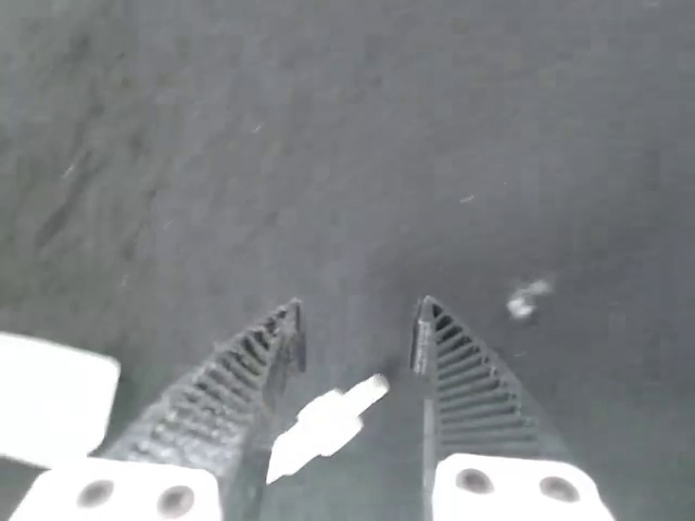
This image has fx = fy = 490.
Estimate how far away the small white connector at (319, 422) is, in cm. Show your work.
True size ≈ 1.7 cm
Opposite edges: (306, 406), (340, 448)
Apparent size = √((340 − 306)² + (448 − 406)²) = 54 px
Distance from the camera = focal length × true size ÷ apparent size = 490 × 1.7 ÷ 54 = 15.4 cm
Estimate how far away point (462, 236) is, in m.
0.150
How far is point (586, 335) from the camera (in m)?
0.145
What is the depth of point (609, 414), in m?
0.143
